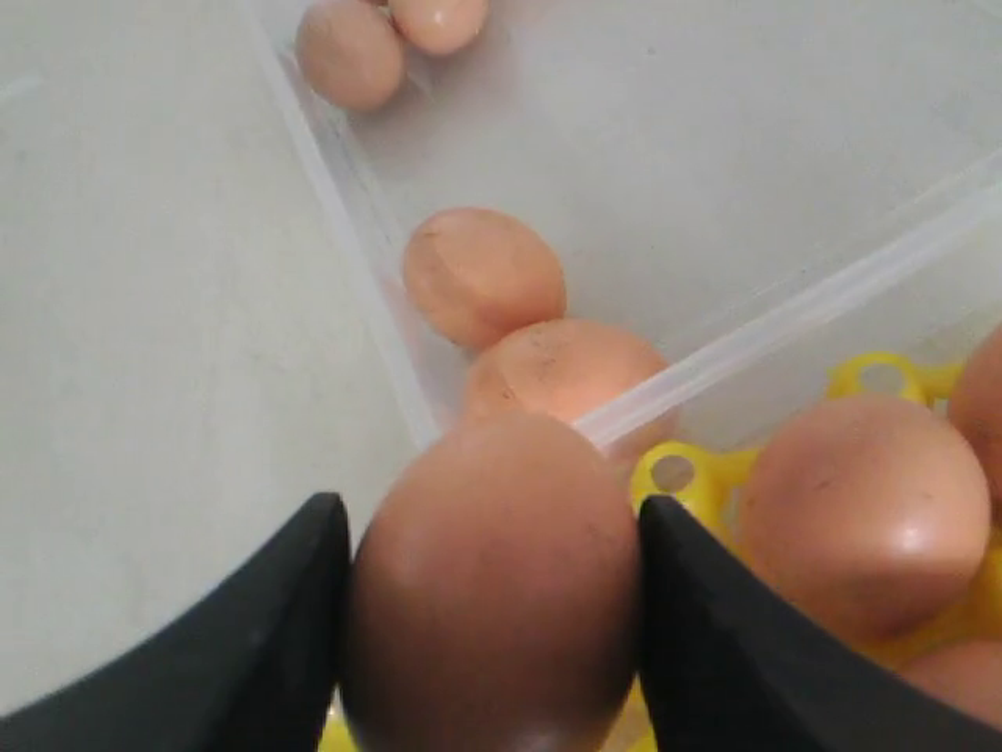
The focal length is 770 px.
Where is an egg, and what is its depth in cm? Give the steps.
Pixel: (492, 627)
Edge pixels: (351, 582), (639, 582)
Apparent size = 639 - 351 = 288 px
True size ≈ 3.8 cm
Depth = focal length × true size / apparent size = 770 × 3.8 / 288 = 10.2 cm
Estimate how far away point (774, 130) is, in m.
0.272
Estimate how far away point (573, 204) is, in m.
0.282
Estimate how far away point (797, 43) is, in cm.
29.1
